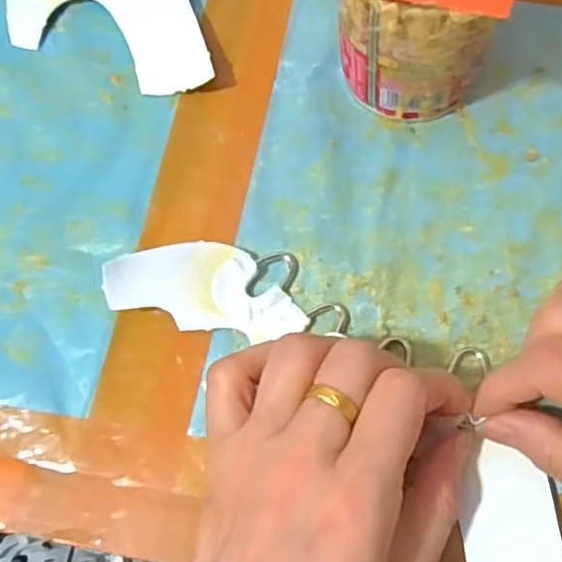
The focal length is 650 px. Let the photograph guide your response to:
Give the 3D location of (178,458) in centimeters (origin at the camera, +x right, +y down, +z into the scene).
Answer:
(-4.1, 7.3, 26.7)

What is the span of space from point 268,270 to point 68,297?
0.289ft

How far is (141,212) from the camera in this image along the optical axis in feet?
1.000

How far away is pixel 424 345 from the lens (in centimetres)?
26.9

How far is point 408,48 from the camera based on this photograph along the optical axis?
25.8cm

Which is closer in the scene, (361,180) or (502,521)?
(502,521)

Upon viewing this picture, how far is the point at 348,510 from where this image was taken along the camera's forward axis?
194 mm

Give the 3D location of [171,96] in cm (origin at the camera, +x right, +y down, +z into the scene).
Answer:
(-5.0, -8.6, 31.8)

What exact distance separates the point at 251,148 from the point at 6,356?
5.57 inches

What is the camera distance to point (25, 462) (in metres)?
0.276

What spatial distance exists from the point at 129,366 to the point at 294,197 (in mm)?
103

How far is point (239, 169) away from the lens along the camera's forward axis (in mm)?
307

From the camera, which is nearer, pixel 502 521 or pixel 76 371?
pixel 502 521

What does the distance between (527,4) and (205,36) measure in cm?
16.0

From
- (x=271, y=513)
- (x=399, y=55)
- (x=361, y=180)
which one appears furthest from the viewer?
(x=361, y=180)

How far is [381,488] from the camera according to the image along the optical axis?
0.647 feet

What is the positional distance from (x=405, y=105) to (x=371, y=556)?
7.60 inches

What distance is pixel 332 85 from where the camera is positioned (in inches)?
12.41

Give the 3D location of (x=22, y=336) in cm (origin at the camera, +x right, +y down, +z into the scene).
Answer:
(-11.0, 2.5, 29.0)

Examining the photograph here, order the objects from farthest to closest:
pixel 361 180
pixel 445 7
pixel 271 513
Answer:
pixel 361 180 → pixel 445 7 → pixel 271 513

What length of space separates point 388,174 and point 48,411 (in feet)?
0.591

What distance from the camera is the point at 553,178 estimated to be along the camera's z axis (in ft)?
0.940
